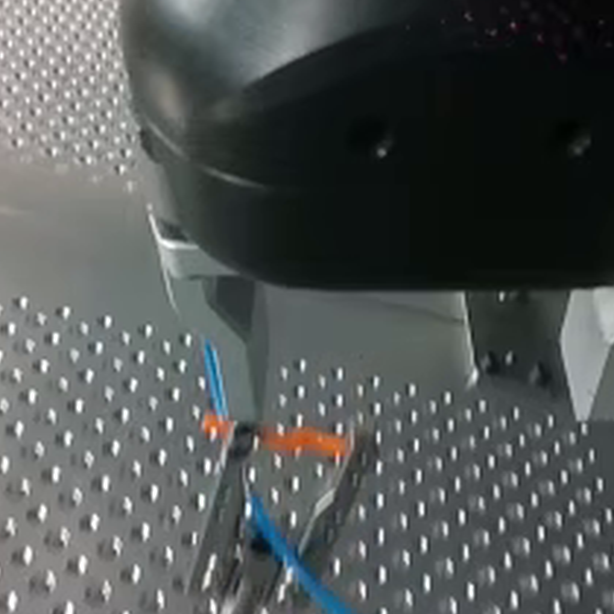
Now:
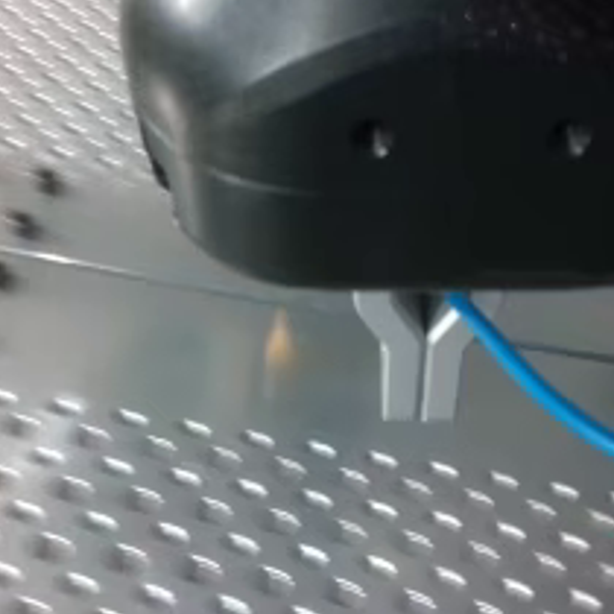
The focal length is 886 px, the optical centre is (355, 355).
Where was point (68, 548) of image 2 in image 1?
out of view
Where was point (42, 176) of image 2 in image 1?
out of view
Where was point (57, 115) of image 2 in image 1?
out of view
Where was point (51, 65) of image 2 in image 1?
out of view
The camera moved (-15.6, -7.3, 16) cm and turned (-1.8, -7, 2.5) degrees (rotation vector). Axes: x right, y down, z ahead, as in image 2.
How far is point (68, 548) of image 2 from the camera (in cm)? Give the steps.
Match in image 1: out of view, so can't triangulate
Depth ≈ 24.4 cm
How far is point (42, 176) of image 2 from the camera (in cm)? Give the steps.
Match in image 1: out of view, so can't triangulate
Depth ≈ 36.3 cm
